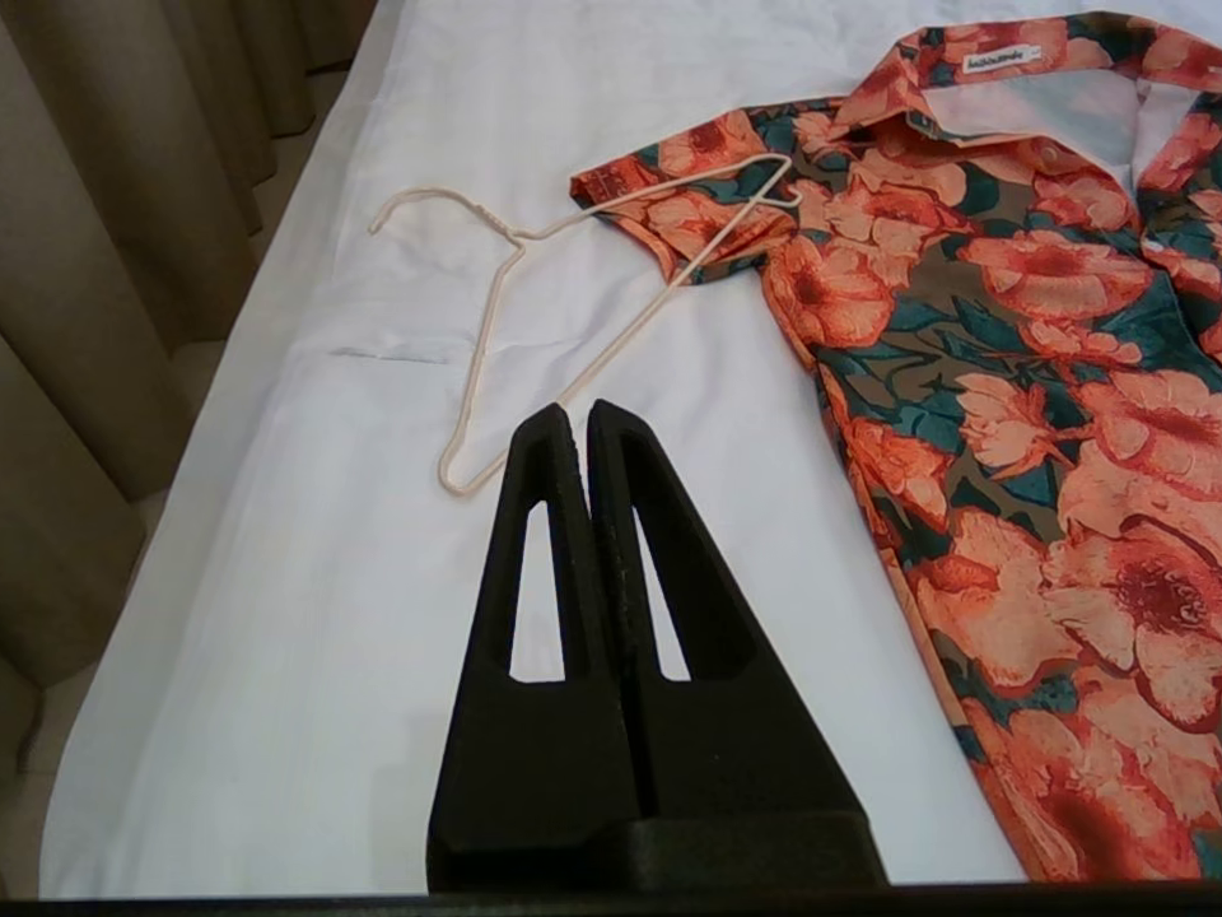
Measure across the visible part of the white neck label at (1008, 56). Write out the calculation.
Physical size ≈ 6.3 cm
Opposite edges: (963, 66), (1041, 49)
Size in pixels = √((1041 − 963)² + (66 − 49)²) = 80 px
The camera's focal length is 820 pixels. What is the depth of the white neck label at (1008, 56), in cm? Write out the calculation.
Depth = focal length × physical size ÷ size in pixels = 820 × 6.3 ÷ 80 = 64.6 cm
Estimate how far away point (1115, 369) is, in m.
0.45
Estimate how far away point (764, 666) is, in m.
0.08
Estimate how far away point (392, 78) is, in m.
0.71
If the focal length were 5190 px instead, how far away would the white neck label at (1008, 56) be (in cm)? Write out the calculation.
Depth = focal length × physical size ÷ size in pixels = 5190 × 6.3 ÷ 80 = 408.7 cm
